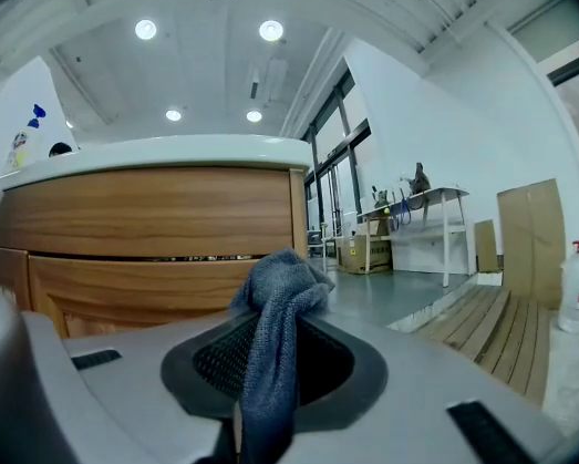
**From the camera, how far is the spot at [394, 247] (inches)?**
About 79.6 inches.

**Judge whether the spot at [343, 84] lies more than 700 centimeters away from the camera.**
Nope.

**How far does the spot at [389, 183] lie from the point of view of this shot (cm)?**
About 222.0 centimeters.

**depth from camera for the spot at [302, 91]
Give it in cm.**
About 400.3 centimeters.

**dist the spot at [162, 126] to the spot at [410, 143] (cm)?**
About 780.4 centimeters.

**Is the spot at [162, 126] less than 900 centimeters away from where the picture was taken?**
Yep.

